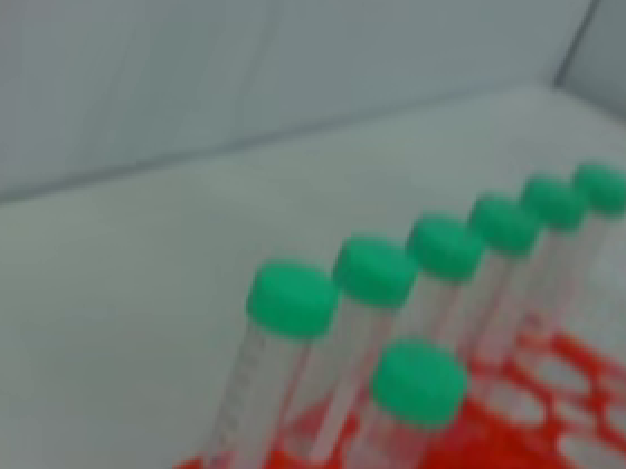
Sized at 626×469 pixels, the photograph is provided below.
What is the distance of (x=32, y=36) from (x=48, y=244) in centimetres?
8.2

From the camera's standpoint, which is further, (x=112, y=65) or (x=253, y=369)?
(x=112, y=65)

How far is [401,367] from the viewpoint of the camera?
1.005 feet

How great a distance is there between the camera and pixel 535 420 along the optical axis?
1.522 feet

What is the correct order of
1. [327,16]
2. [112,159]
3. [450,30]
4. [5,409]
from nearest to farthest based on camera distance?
[5,409], [112,159], [327,16], [450,30]

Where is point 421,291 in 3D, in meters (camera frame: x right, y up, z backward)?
(0.030, -0.016, -0.385)

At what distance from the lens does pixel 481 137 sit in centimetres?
83.5

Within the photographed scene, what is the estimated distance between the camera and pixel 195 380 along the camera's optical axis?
491 millimetres

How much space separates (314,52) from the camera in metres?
0.702

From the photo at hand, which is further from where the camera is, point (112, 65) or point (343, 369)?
point (112, 65)

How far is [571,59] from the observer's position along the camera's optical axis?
978mm

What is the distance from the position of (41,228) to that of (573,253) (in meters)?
0.215

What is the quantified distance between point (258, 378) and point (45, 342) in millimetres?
172

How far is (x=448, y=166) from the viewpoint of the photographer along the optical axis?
77.0 cm

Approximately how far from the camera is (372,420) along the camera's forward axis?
313 millimetres

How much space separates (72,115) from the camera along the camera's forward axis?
572 mm

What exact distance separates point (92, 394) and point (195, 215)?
16.2 cm

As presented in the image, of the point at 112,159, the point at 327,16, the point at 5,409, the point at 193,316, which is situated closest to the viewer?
the point at 5,409

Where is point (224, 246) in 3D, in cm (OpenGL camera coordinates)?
(-3.8, -0.5, -59.1)

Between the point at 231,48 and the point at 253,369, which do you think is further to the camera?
the point at 231,48

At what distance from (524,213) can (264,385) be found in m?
0.125

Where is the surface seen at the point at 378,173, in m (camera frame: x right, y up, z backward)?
(0.035, 0.033, -0.728)

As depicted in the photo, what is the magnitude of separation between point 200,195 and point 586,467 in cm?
23.7
